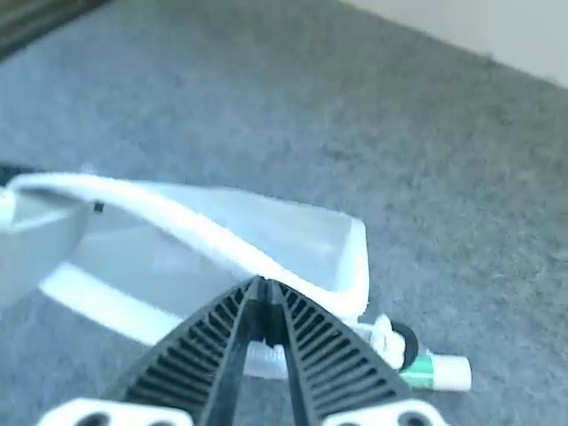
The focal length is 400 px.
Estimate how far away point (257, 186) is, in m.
0.30
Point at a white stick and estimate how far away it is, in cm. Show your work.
Position in the image: (434, 374)
Edges: (434, 389), (437, 354)
Apparent size = sqrt((437 - 434)^2 + (389 - 354)^2) = 35 px
True size: about 1.9 cm
Distance from the camera = focal length * true size / apparent size = 400 * 1.9 / 35 = 21.7 cm
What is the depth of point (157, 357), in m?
0.09
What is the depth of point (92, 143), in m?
0.34
